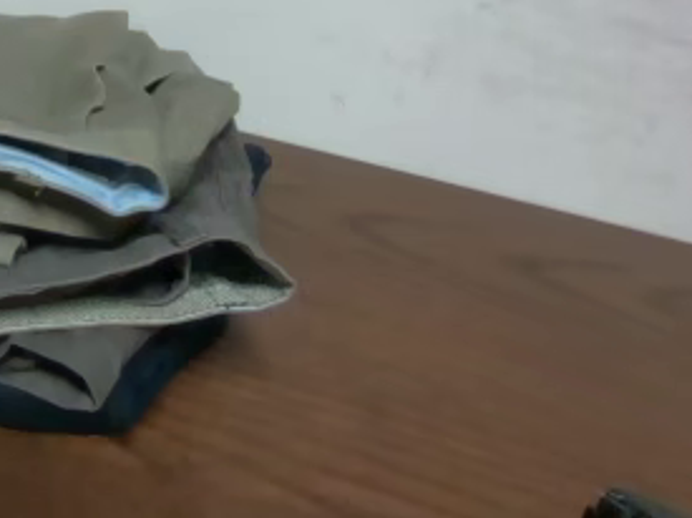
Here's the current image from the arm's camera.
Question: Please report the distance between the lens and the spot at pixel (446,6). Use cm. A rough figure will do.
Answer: About 56 cm.

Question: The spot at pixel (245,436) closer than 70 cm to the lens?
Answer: Yes.

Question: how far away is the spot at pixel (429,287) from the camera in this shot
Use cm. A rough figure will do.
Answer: About 50 cm.

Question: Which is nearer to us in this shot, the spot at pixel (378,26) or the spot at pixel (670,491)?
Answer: The spot at pixel (670,491).

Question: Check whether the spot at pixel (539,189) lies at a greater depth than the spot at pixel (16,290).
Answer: Yes.

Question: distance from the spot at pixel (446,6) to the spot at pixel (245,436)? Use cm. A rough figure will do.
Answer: About 34 cm.

